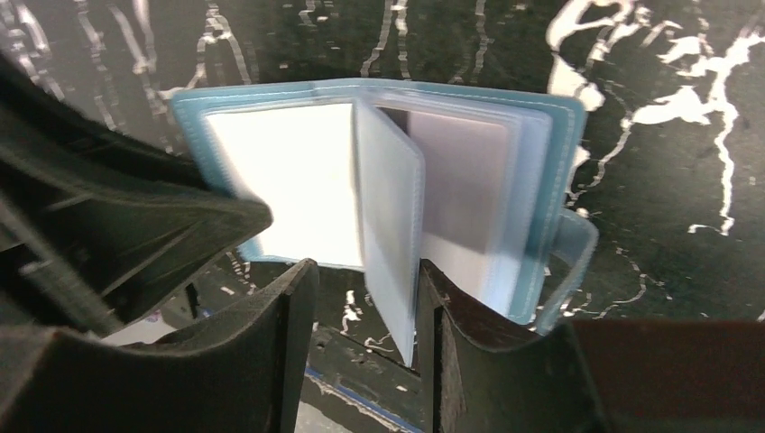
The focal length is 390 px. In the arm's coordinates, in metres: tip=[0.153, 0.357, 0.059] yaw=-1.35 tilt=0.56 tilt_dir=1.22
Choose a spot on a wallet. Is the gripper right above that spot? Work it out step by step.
Wallet: pixel (405, 171)
Going straight down, the gripper lands at: (383, 242)
Gap right in the picture ~ 0.012 m
Gap up in the picture ~ 0.038 m
Picture right, in the arm's axes = (cos(yaw), sin(yaw)) = (cos(-1.35), sin(-1.35)) = (0.219, -0.976)
Picture up, in the arm's axes = (-sin(yaw), cos(yaw)) = (0.976, 0.219)
Move = gap right * picture right + gap up * picture up = 0.012 * (0.219, -0.976) + 0.038 * (0.976, 0.219) = (0.040, -0.003) m
Goal = tip + move = (0.153, 0.357) + (0.040, -0.003) = (0.193, 0.354) m
Length of the move = sqrt(0.040**2 + (-0.003)**2) = 0.040 m
Lined up (within 0.02 m)? 0.040 >= 0.02, so no
